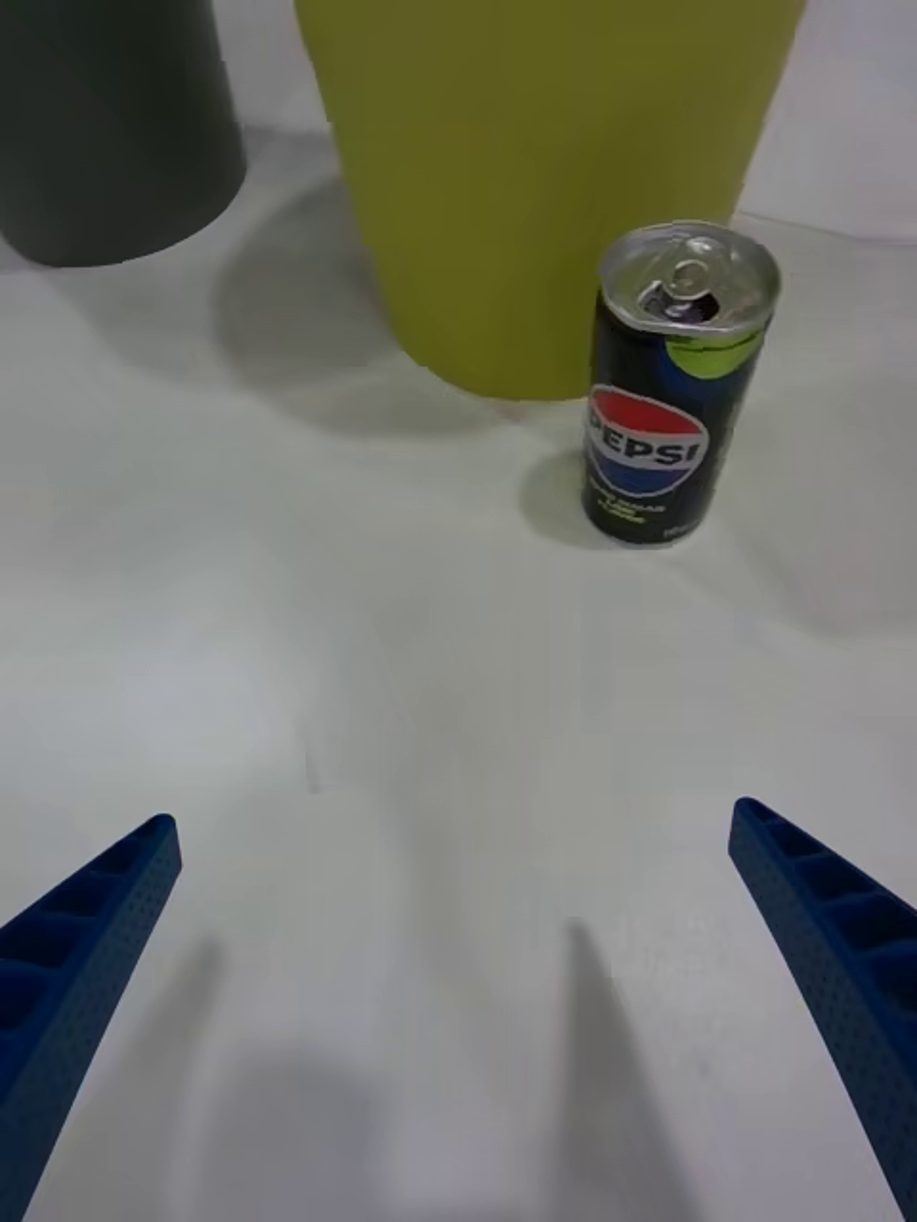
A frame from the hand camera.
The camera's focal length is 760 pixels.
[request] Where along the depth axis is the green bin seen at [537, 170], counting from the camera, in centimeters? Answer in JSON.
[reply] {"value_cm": 24.4}
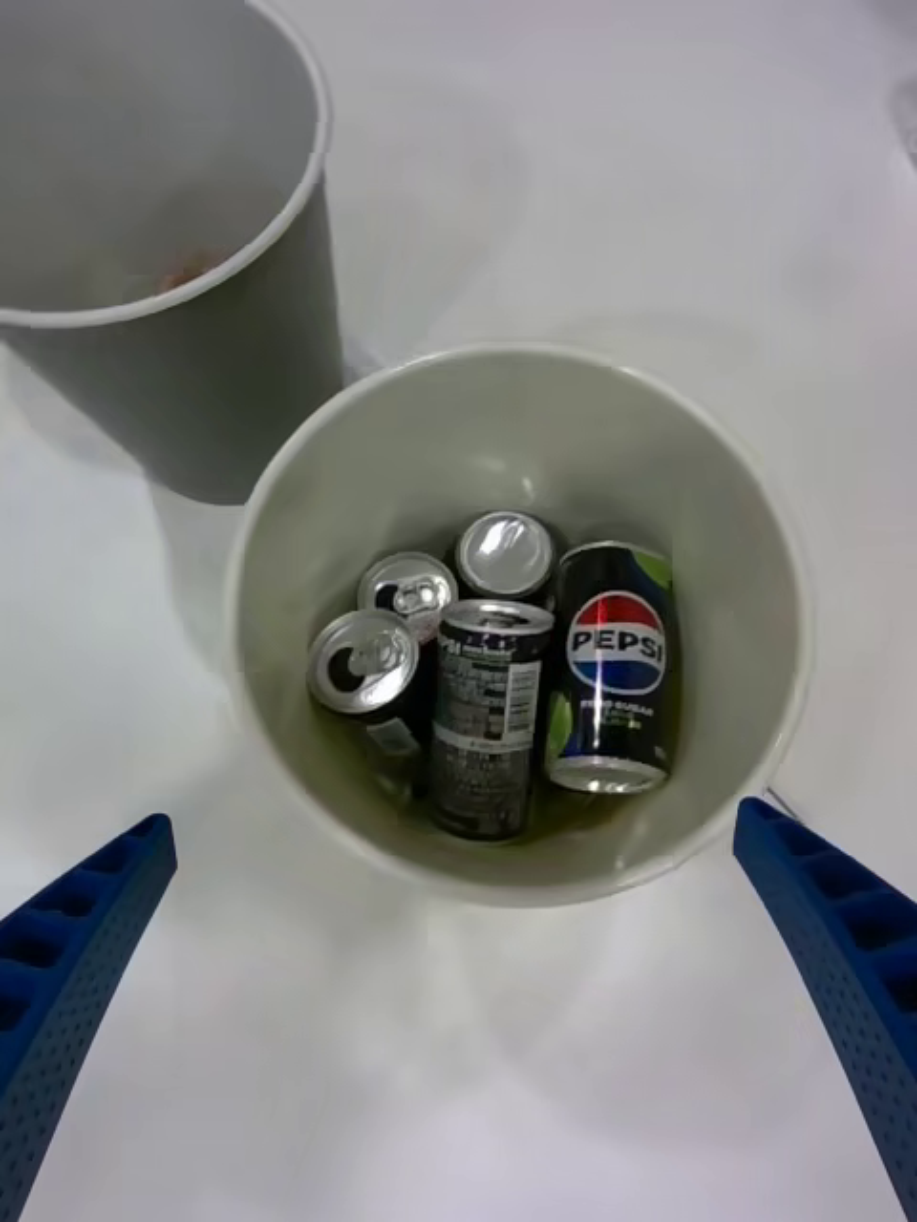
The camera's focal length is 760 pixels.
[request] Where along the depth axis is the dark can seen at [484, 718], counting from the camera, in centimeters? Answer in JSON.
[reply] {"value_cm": 33.0}
